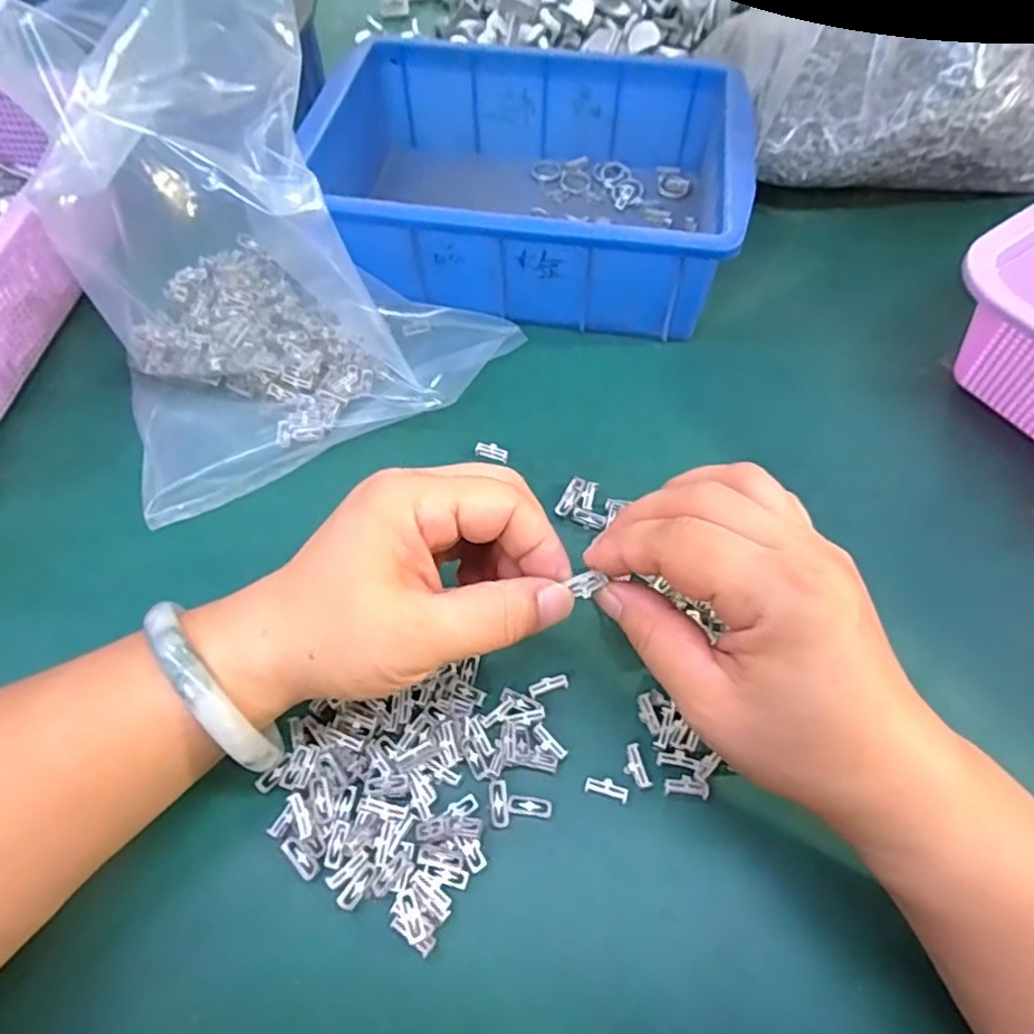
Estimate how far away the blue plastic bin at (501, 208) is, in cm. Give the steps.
Endpoints: (304, 158), (756, 190)
Actual size ≈ 27.3 cm
Size in the image = √((756 − 304)² + (190 − 158)²) = 453 px
Focal length ≈ 660 px
Distance from the camera = focal length × actual size ÷ size in the image = 660 × 27.3 ÷ 453 = 39.8 cm
